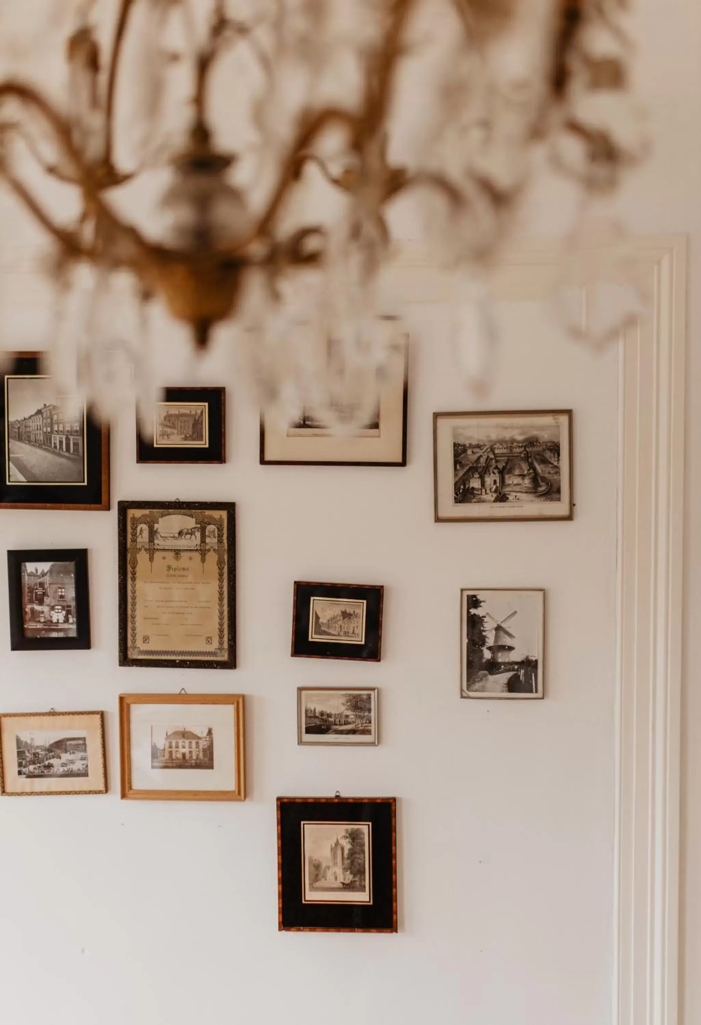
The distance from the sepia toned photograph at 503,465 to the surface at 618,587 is 39 centimeters.
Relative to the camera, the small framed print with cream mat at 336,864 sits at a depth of 281 centimeters.
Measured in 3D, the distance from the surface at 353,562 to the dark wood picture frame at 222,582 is 32 centimeters.
